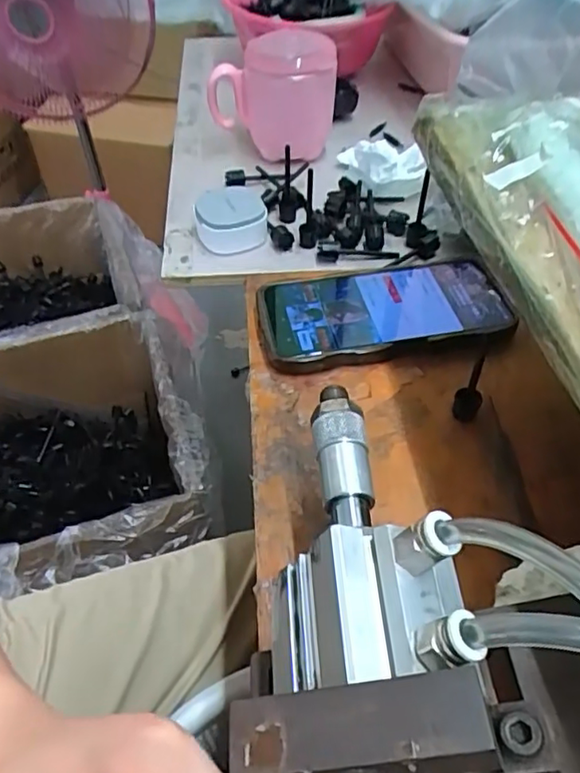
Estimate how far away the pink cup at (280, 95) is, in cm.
51.4
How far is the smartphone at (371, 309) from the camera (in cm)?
40.0
